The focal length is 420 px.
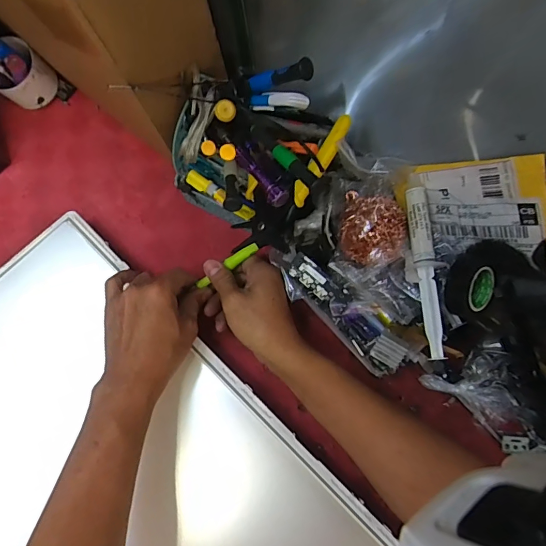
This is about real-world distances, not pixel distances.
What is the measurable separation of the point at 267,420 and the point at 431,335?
0.555 feet

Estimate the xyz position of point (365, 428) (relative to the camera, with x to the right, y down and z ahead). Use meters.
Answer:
(0.080, 0.135, 0.360)

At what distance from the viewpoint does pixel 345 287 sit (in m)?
0.39

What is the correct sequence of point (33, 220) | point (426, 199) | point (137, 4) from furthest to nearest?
1. point (33, 220)
2. point (426, 199)
3. point (137, 4)

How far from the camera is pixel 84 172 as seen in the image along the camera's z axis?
1.627 feet

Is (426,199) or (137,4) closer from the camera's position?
(137,4)

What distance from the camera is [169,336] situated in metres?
0.36

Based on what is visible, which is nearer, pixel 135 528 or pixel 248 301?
pixel 248 301

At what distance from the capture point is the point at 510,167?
0.998 ft

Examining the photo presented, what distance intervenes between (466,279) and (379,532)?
234mm

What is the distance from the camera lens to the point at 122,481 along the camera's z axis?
0.999 feet

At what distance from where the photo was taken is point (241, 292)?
0.39 m

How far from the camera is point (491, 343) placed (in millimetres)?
401

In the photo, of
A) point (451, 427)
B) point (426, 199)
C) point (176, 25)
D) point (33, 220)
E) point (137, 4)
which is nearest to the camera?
point (137, 4)

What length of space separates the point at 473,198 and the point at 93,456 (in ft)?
1.16

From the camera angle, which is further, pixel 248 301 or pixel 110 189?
pixel 110 189

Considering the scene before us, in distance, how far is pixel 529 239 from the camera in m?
0.33

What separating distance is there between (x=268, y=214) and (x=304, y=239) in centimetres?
7.5

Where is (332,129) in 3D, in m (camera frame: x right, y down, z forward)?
(0.050, -0.119, 0.346)

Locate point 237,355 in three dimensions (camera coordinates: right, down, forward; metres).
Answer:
(-0.037, 0.086, 0.432)

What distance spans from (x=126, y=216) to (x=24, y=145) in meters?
0.16

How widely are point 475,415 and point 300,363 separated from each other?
0.19m

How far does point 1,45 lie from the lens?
1.493ft
